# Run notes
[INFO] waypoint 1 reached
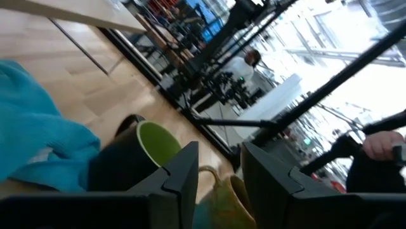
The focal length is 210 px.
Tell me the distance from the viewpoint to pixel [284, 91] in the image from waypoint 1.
The z-distance from the camera to pixel [284, 91] in the image from waypoint 1 is 423.7 cm.
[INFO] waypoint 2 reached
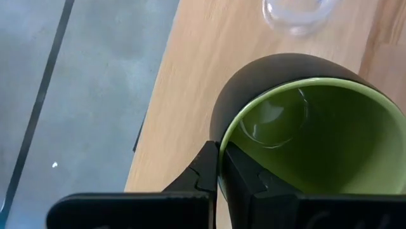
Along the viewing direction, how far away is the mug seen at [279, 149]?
In this image, the depth of the mug seen at [279, 149] is roughly 16.7 cm.
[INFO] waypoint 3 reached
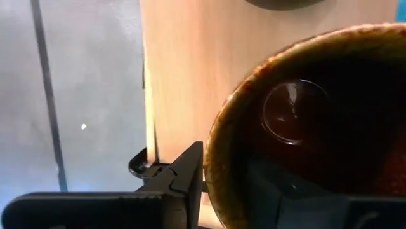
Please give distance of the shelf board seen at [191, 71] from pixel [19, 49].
The estimated distance from pixel [19, 49] to the shelf board seen at [191, 71] is 171.9 cm.
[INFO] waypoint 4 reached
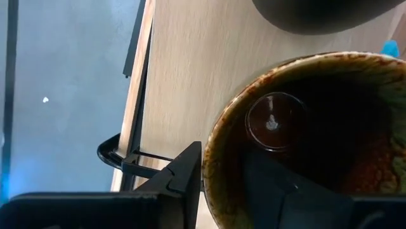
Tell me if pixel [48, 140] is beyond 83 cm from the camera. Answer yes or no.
Yes.
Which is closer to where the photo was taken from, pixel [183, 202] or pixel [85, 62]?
Of pixel [183, 202] and pixel [85, 62], the lower depth value goes to pixel [183, 202].
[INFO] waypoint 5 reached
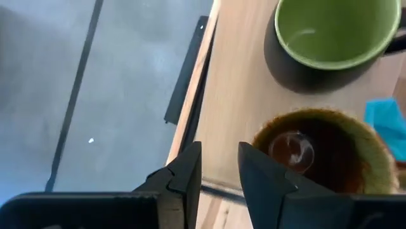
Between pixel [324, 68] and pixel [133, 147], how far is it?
Measured point to point, pixel [133, 147] and pixel [324, 68] are 136.4 cm apart.
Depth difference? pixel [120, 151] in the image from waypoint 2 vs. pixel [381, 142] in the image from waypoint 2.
Seen from the camera, pixel [120, 151] in the image from waypoint 2 lies further off than pixel [381, 142] in the image from waypoint 2 by about 108.5 cm.
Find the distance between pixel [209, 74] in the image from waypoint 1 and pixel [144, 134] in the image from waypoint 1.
Straight-line distance, pixel [209, 74] in the image from waypoint 1 to pixel [144, 134] in the image from waypoint 1: 50.8 cm.
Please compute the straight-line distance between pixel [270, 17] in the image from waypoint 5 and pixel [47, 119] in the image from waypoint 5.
The direct distance between pixel [270, 17] in the image from waypoint 5 and pixel [47, 119] in the image from waypoint 5 works out to 185.4 cm.
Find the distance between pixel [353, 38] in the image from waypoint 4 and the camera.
Along the camera's viewing axis, pixel [353, 38] in the image from waypoint 4 is 17.0 cm out.
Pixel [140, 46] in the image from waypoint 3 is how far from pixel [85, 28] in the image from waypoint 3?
The vector from pixel [85, 28] in the image from waypoint 3 to pixel [140, 46] in the image from waypoint 3 has a length of 35.8 cm.
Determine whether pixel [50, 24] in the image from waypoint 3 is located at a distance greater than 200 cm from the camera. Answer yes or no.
No.
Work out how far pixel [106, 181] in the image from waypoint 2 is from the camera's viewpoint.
Measured from the camera, pixel [106, 181] in the image from waypoint 2 is 121.8 cm away.
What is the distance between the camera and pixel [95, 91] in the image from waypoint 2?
Pixel [95, 91] in the image from waypoint 2 is at a depth of 123.1 cm.
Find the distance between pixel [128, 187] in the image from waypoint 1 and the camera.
The distance between the lens and pixel [128, 187] in the image from waypoint 1 is 22.7 cm.
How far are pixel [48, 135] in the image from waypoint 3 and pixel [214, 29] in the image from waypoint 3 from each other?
The real-world distance between pixel [48, 135] in the image from waypoint 3 and pixel [214, 29] in the image from waypoint 3 is approximately 177.9 cm.
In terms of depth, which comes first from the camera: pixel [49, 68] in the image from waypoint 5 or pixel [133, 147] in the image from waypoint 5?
Looking at pixel [49, 68] in the image from waypoint 5 and pixel [133, 147] in the image from waypoint 5, what sits nearer the lens is pixel [133, 147] in the image from waypoint 5.
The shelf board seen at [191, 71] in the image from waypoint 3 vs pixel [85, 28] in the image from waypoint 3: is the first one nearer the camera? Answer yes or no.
Yes.
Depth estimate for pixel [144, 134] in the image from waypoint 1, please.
Pixel [144, 134] in the image from waypoint 1 sits 28.1 cm from the camera.
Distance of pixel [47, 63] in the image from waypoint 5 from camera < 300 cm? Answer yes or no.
Yes.
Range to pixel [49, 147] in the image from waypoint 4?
The camera sees pixel [49, 147] in the image from waypoint 4 at a depth of 136.2 cm.
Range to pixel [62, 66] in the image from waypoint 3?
From the lens, pixel [62, 66] in the image from waypoint 3 is about 130.9 cm away.
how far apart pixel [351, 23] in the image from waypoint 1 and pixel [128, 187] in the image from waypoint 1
The distance of pixel [351, 23] in the image from waypoint 1 from pixel [128, 187] in the image from waypoint 1 is about 405.1 cm.
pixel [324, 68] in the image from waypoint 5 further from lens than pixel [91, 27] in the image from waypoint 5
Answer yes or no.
No.
